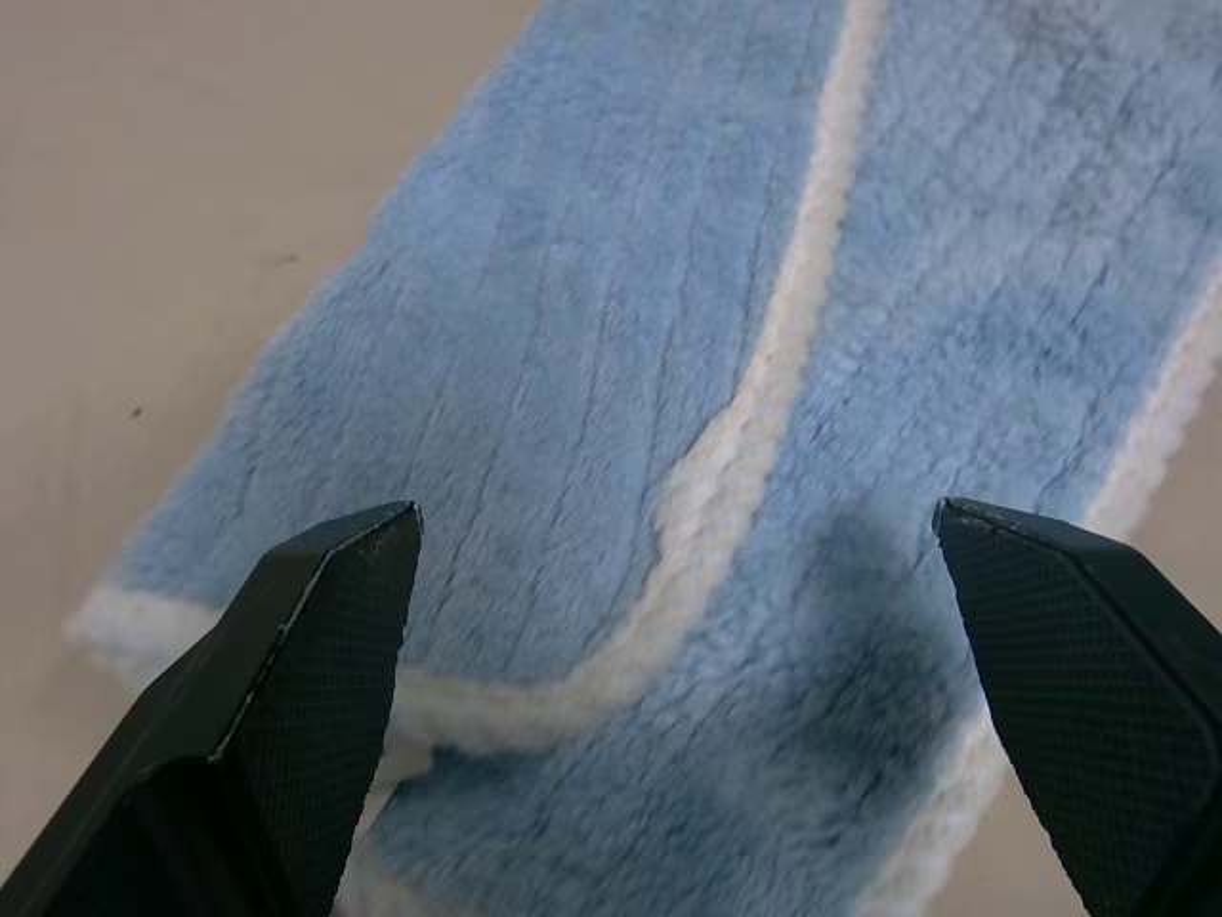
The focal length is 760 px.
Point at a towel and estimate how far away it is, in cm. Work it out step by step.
Position in the image: (736, 281)
Endpoints: (195, 458), (1165, 458)
Size in pixels = 1165 - 195 = 970 px
Actual size ≈ 15.3 cm
Depth = focal length * actual size / size in pixels = 760 * 15.3 / 970 = 12.0 cm
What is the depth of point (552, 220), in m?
0.136
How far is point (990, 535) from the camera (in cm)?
9.1
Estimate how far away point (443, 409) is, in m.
0.121
